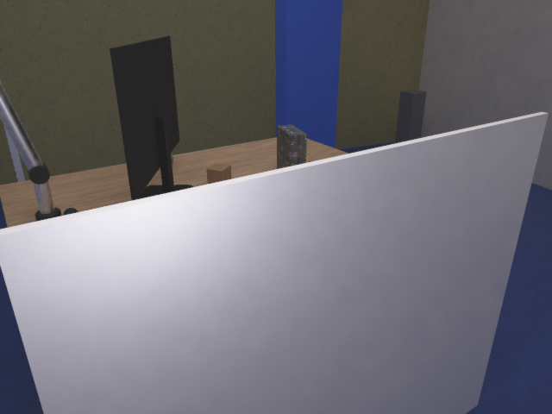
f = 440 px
- need distance the box near column 291, row 146 to the monitor near column 145, row 113
I need it in metres. No need to be exact.
= 0.5
- Distance from camera to the point at column 116, row 169: does it exceed 0.8 metres? Return a boolean.
= true
- does the monitor near column 145, row 113 exceed 0.7 metres in distance from the camera
Return a boolean.
= true
- Quick check: how far is the point at column 116, row 169 from the point at column 5, row 97 in metres? No need to be exact.
= 0.6
- What distance separates the point at column 172, row 142 from the camera in metres? No need to be exact.
= 1.6
- Estimate the distance from the camera to the box near column 291, row 146. I need it in metres. No need to be exact.
= 1.5
